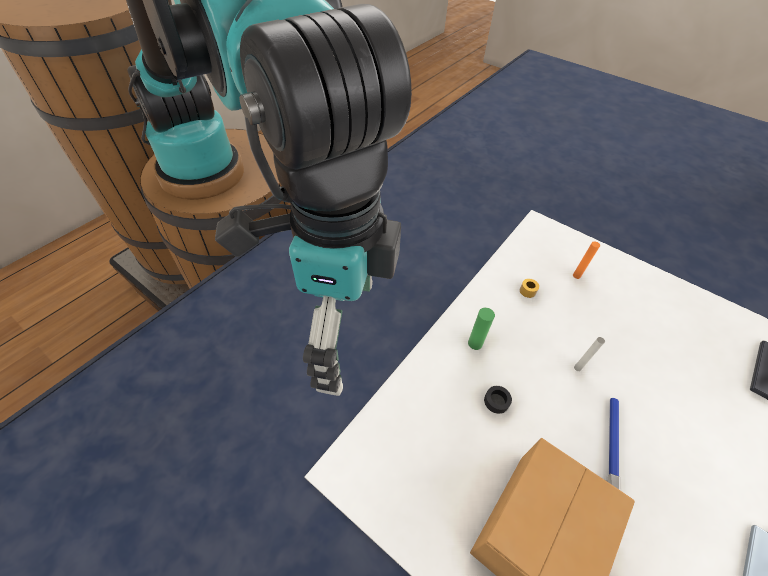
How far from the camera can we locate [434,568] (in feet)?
1.694

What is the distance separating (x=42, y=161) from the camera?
169.0 cm

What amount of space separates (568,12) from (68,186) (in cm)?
302.3

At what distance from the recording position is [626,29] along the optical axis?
8.291 feet

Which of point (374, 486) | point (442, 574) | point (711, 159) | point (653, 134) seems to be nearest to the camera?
point (442, 574)

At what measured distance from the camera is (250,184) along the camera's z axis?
3.292 feet

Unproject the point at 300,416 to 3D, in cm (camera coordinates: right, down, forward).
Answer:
(-12.9, 19.8, 63.6)

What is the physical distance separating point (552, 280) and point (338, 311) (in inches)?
24.32

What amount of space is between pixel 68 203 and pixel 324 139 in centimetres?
216.4

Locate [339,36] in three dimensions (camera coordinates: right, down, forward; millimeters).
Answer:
(-22, -122, 200)

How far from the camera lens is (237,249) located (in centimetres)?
31.4

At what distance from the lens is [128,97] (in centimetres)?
102.2

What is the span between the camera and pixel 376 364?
0.695 m

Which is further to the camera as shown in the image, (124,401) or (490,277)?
(490,277)

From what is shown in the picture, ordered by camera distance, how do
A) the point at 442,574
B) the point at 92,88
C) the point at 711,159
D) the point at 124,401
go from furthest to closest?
the point at 711,159 > the point at 92,88 > the point at 124,401 > the point at 442,574

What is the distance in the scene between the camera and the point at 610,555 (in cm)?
45.2

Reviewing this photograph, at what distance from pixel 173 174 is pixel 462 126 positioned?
77.1cm

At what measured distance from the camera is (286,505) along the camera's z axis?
1.831 feet

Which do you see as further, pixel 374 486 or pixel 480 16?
pixel 480 16

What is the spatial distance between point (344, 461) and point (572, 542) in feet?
0.986

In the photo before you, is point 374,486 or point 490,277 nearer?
point 374,486

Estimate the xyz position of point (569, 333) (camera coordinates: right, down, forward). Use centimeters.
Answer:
(33.4, 8.2, 74.3)

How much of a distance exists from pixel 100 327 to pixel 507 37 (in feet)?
10.235
